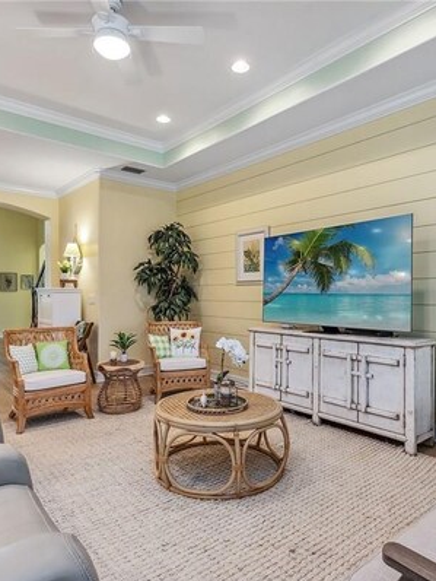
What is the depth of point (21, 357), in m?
3.87
